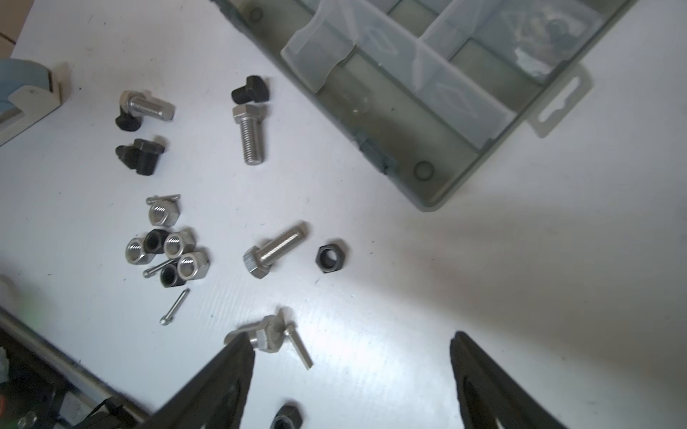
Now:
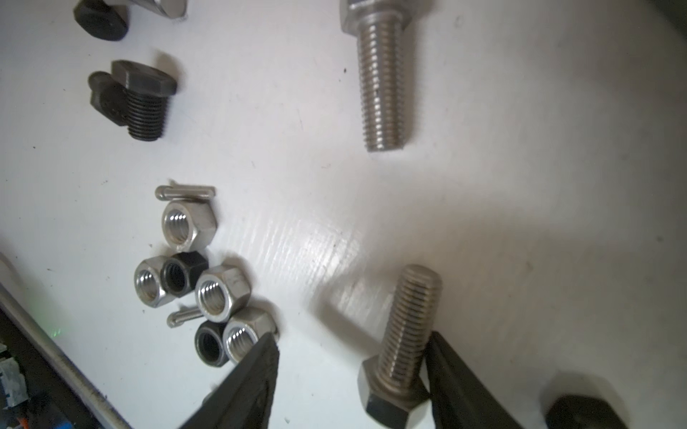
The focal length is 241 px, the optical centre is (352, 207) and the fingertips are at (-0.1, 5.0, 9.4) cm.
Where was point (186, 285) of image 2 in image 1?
[158, 245]
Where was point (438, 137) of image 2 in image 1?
[275, 159]
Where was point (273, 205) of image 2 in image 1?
[209, 197]
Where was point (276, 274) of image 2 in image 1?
[209, 231]
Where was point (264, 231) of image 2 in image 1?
[205, 211]
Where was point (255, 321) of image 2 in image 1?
[196, 253]
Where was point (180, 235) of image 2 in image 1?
[158, 218]
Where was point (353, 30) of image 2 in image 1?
[238, 122]
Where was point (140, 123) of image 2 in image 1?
[143, 166]
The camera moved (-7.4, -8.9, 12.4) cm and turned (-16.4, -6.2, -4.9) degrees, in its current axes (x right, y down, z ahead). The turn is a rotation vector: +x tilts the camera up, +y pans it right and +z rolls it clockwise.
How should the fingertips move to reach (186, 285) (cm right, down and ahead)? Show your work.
Match in image 1: (158, 245)
Lens distortion: small
Corrected for the turn = (158, 245) rotated by (16.4, 6.2, 4.9) degrees = (197, 161)
Disparity in y = 161 − 285 = -124 px
Pixels from centre = 161 − 207 = -46 px
Depth = (focal length × move down − pixels from centre × move ahead) / disparity = (241 × (-8.9) − (-46) × 12.4) / (-124) = (-2144.9 − (-570.4)) / (-124) = -1574.5 / (-124) = 12.7 cm
Right of the camera ≈ -8.8 cm
Down from the camera ≈ 3.8 cm
Offset = (right, down, depth) − fingertips = (-8.8, 3.8, 12.7) − (-0.1, 5.0, 9.4) = (-8.7, -1.2, 3.3) cm
Would the fingertips close on that exact spot? no
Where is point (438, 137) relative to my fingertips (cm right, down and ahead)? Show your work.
Match in image 1: (275, 159)
Lens distortion: small
Corrected for the turn = (275, 159) rotated by (16.4, 6.2, 4.9) degrees = (304, 77)
Disparity in x = 304 − 438 = -134 px
Pixels from centre = 304 − 352 = -48 px
Depth = (focal length × move right − pixels from centre × move ahead) / disparity = (241 × (-7.4) − (-48) × 12.4) / (-134) = (-1783.4 − (-595.2)) / (-134) = -1188.2 / (-134) = 8.9 cm
Right of the camera ≈ 3.2 cm
Down from the camera ≈ -2.4 cm
Offset = (right, down, depth) − fingertips = (3.2, -2.4, 8.9) − (-0.1, 5.0, 9.4) = (3.3, -7.4, -0.5) cm
Would the fingertips close on that exact spot? no
